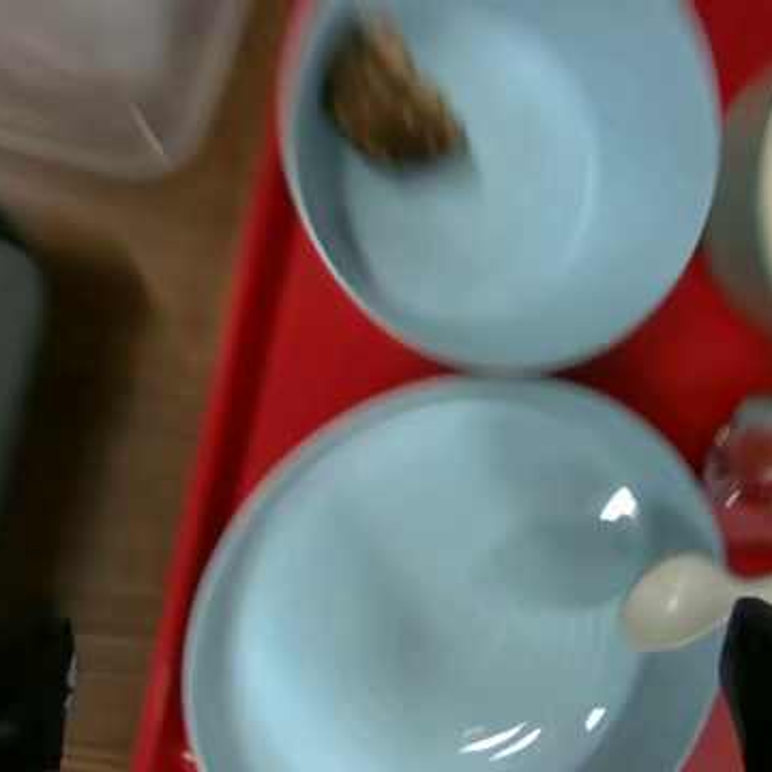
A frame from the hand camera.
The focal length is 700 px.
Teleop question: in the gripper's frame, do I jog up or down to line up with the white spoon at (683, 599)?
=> down
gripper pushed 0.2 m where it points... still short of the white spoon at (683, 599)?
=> no
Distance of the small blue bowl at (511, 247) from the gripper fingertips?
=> 15.9 cm
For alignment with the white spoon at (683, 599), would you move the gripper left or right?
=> right
